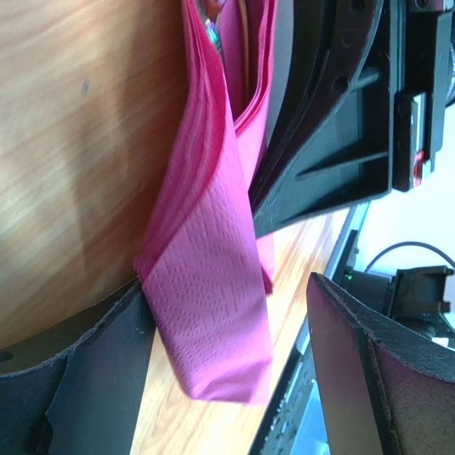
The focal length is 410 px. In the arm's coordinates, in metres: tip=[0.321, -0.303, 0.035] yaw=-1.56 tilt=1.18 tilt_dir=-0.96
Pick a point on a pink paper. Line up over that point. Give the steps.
Pink paper: pixel (197, 263)
Where the gripper would land: (230, 283)
Gap right in the image ~ -0.017 m
Gap up in the image ~ 0.014 m
Image right, in the arm's axes = (cos(yaw), sin(yaw)) = (cos(-1.56), sin(-1.56)) = (0.011, -1.000)
Image up, in the arm's axes = (-sin(yaw), cos(yaw)) = (1.000, 0.011)
Move = gap right * image right + gap up * image up = -0.017 * (0.011, -1.000) + 0.014 * (1.000, 0.011) = (0.014, 0.017) m
Goal = tip + move = (0.321, -0.303) + (0.014, 0.017) = (0.335, -0.286) m
Distance to move = sqrt(0.014**2 + 0.017**2) = 0.022 m
Lined up before moving (within 0.02 m)? 0.022 >= 0.02, so no
